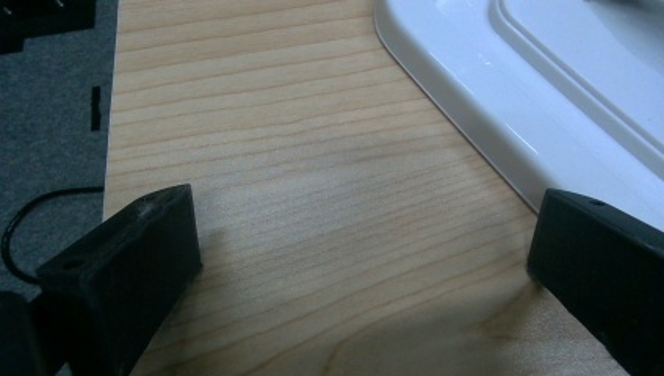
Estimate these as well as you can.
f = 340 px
[request] Quick one: depth of the spot at pixel x=459, y=82? In cm, please. Just the number.
[reply] 11.5
[request] The spot at pixel x=246, y=206 vs the spot at pixel x=401, y=50: is the first one farther from the camera? Return a boolean.
[reply] False
[request] What's the depth to the spot at pixel x=597, y=132? In cm, please. Just the number.
[reply] 11.5
[request] How far from the camera would you say the spot at pixel x=462, y=168 is? In cm, please. Just the number.
[reply] 11.4
[request] Which has the larger distance to the camera, the spot at pixel x=423, y=227 or the spot at pixel x=602, y=276?
[reply] spot at pixel x=423, y=227
[request] Measure the spot at pixel x=423, y=227 to the spot at pixel x=602, y=276, straight line. In cm, please. Just the number.
[reply] 4.6
[request] So how far is the spot at pixel x=459, y=82 from the spot at pixel x=246, y=206? In cm, please. Just the number.
[reply] 8.2
